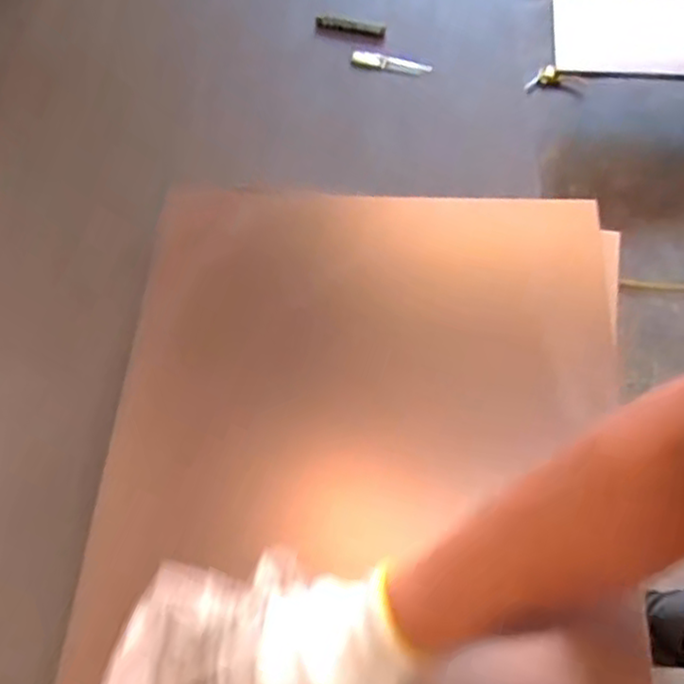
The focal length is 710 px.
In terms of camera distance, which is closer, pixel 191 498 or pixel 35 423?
pixel 35 423

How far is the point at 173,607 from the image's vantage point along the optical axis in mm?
528

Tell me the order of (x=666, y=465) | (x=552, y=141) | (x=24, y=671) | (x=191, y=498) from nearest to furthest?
(x=666, y=465), (x=24, y=671), (x=191, y=498), (x=552, y=141)

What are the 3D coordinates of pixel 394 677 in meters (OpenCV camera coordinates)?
(0.035, 0.222, 0.468)

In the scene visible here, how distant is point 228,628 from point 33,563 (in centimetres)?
57.7

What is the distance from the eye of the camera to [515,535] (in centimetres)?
42.7

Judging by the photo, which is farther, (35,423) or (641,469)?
(35,423)

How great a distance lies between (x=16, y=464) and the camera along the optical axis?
978 mm

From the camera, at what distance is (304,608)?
51.0 cm

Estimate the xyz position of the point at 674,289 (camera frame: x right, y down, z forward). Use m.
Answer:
(0.676, -0.107, 1.442)

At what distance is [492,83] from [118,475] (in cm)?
121.2

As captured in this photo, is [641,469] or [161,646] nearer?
[641,469]

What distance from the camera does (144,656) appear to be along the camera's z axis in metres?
0.513

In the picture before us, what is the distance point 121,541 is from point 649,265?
47.91 inches

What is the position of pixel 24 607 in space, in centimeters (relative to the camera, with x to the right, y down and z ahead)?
(-43.1, 36.0, 96.1)

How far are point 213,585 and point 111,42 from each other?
40.10 inches

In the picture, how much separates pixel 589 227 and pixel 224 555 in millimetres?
778

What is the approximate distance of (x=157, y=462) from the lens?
1048 millimetres

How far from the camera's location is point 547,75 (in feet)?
5.614

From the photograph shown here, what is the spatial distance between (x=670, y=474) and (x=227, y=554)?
0.925 meters

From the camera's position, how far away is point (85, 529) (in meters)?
1.015

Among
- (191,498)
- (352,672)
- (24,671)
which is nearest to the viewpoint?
(352,672)

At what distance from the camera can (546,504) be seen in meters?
0.414
